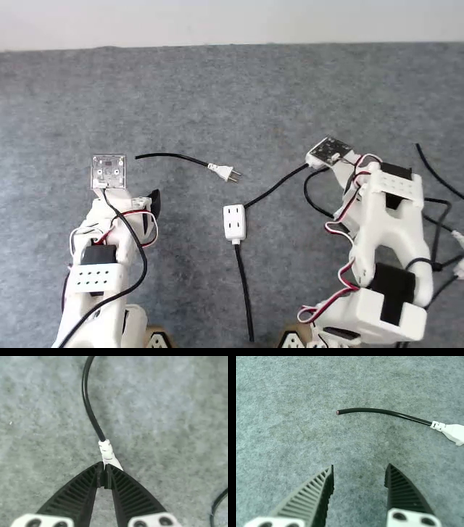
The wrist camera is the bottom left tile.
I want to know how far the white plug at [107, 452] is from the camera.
Looks like 12.9 centimetres.
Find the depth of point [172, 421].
That's 12.5 centimetres.
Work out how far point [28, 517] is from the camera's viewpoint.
It's roughly 7.2 centimetres from the lens.
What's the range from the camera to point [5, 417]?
11.8 centimetres.
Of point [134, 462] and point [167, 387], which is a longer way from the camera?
The farther one is point [134, 462].
